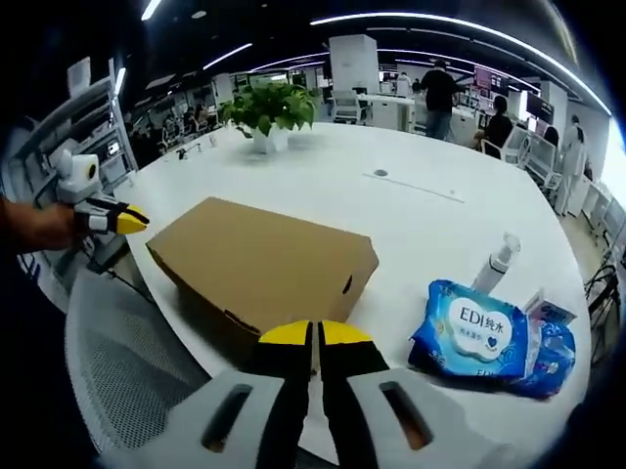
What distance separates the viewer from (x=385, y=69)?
4.321 meters

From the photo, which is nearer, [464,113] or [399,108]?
[464,113]

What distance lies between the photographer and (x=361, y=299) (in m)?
0.271

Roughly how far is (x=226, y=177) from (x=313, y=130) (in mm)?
585

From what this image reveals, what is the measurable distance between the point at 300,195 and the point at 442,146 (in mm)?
735

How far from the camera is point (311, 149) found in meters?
0.752

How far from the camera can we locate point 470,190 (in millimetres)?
461

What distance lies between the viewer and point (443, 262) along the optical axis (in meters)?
0.298

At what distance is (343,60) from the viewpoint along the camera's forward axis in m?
3.966

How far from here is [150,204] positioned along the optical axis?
23.59 inches

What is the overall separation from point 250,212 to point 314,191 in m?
0.244

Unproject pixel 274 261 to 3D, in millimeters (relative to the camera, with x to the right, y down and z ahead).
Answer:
(-42, 32, 214)

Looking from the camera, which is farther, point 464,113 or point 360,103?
point 360,103

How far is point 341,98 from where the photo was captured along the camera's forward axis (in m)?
2.834

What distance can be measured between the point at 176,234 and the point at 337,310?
257 mm

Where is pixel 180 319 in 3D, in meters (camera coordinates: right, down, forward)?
(-0.215, 0.142, 0.259)

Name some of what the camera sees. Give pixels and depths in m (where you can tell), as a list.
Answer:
- spray bottle [495, 264]
- large white table [430, 214]: 0.396 m
- closed brown cardboard shoe box [262, 266]: 0.210 m
- grey mesh chair [128, 371]
- potted plant [268, 109]: 0.625 m

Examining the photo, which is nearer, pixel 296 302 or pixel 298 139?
pixel 296 302
